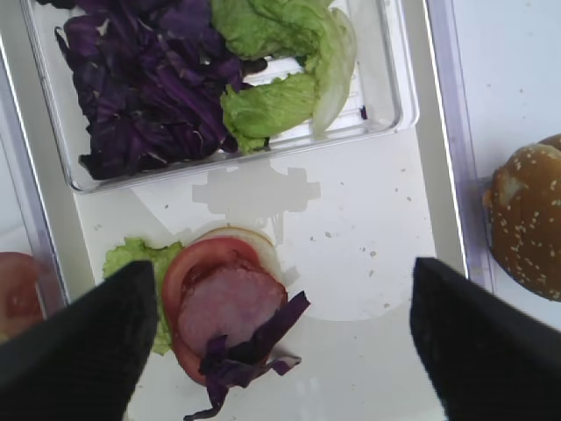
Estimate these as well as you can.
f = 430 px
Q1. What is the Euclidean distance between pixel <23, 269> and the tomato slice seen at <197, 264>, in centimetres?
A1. 10.4

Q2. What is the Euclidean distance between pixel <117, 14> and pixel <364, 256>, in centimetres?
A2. 21.6

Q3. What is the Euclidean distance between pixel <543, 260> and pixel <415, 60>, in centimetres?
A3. 13.7

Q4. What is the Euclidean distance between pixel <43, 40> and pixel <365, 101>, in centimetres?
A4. 20.7

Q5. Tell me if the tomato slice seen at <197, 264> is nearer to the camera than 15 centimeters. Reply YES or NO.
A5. NO

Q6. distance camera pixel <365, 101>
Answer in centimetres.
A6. 28.0

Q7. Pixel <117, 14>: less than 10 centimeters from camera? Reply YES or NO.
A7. NO

